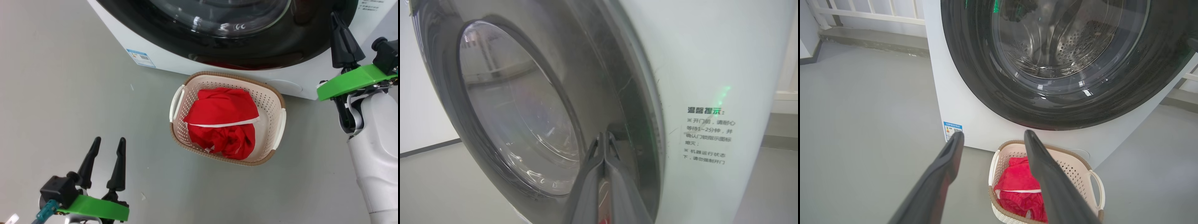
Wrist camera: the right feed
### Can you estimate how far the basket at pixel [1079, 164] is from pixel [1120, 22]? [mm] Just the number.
401

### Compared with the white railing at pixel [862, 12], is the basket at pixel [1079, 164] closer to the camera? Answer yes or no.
yes

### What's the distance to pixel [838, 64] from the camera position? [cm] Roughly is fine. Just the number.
104

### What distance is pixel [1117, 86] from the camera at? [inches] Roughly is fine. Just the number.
13

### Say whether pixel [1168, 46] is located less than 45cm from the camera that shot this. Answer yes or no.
yes

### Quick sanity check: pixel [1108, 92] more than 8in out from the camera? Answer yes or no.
yes

